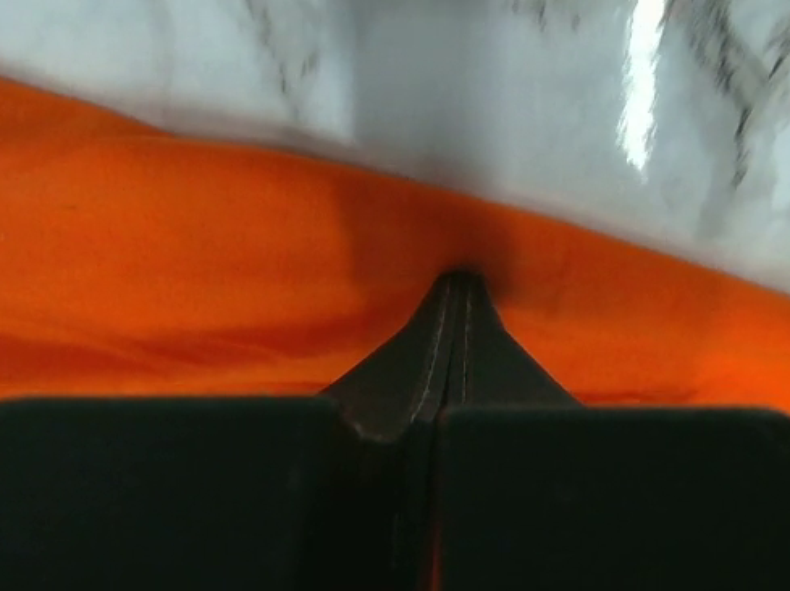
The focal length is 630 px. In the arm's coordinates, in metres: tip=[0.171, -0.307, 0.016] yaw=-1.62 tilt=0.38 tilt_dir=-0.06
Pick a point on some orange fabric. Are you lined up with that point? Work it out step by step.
Orange fabric: pixel (146, 260)
Going straight down, the gripper lands at: (462, 284)
Gap right in the image ≈ -0.068 m
Gap up in the image ≈ 0.013 m
Image right, in the arm's axes = (cos(yaw), sin(yaw)) = (cos(-1.62), sin(-1.62)) = (-0.049, -0.999)
Image up, in the arm's axes = (-sin(yaw), cos(yaw)) = (0.999, -0.049)
Move = gap right × image right + gap up × image up = -0.068 × (-0.049, -0.999) + 0.013 × (0.999, -0.049) = (0.016, 0.067) m
Target = tip + move = (0.171, -0.307) + (0.016, 0.067) = (0.187, -0.240) m
Length of the move = √(0.016² + 0.067²) = 0.069 m
Lined up (within 0.02 m)? 0.069 ≥ 0.02, so no
